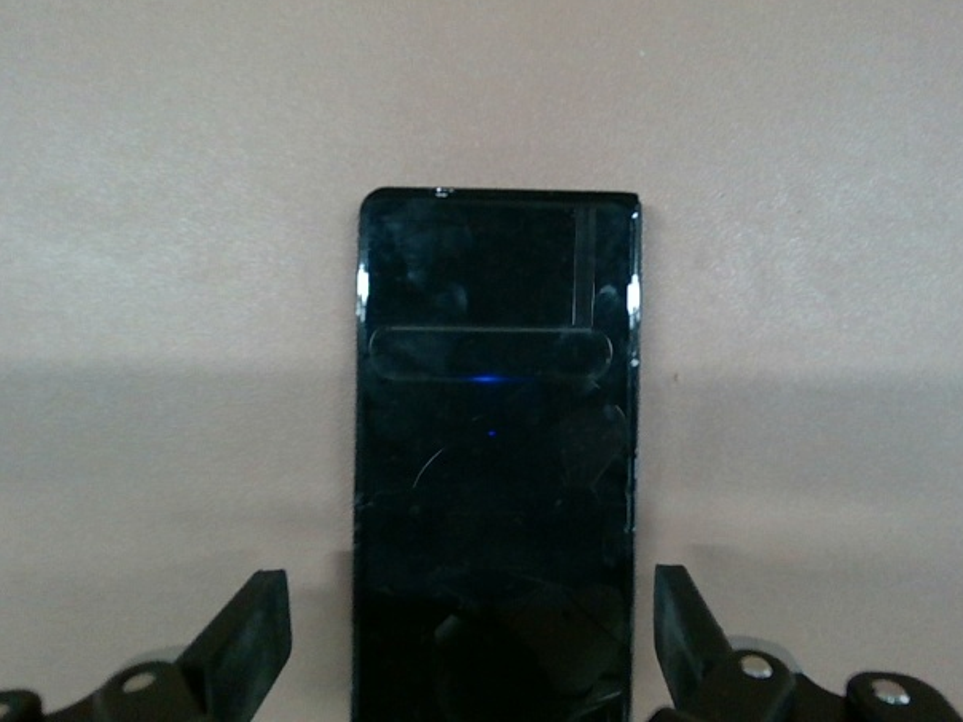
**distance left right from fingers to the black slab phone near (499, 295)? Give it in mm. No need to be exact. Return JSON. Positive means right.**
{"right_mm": 7}

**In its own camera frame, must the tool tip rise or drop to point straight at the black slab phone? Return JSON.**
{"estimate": "up"}

